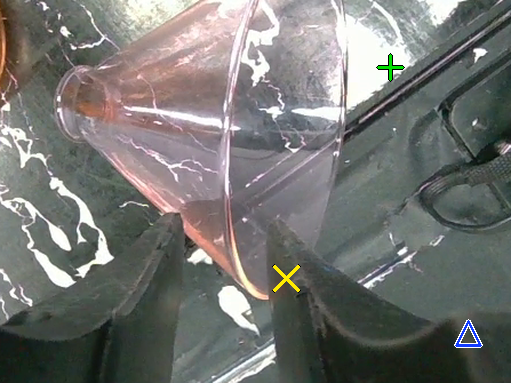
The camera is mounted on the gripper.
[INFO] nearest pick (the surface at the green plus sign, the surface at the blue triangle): the surface at the blue triangle
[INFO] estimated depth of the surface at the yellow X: 3.9 in
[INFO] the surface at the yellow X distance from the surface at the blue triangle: 2.6 in
